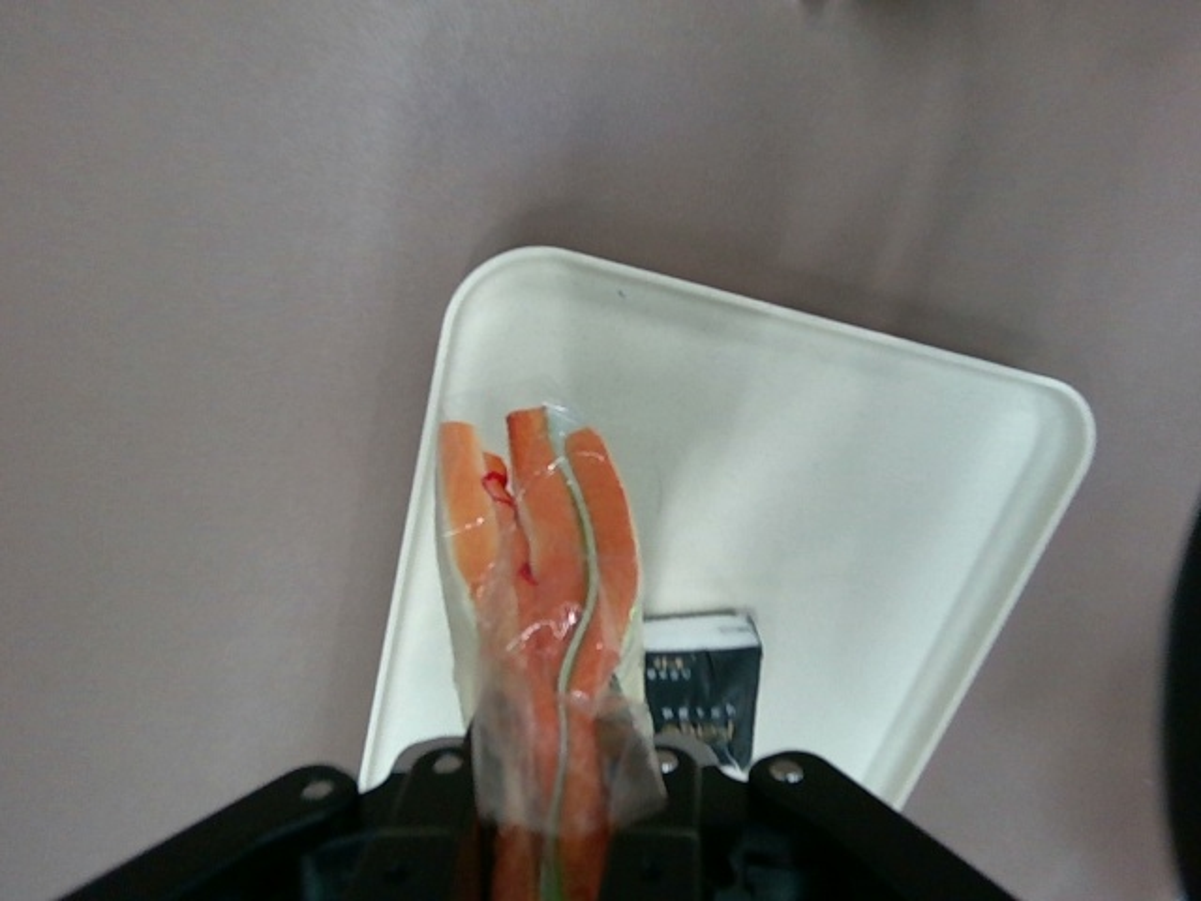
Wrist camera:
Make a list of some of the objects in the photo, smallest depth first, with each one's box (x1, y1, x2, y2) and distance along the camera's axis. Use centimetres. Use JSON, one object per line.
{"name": "black small box", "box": [644, 612, 762, 770], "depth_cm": 29.5}
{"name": "white plastic tray", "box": [360, 248, 1094, 805], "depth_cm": 30.6}

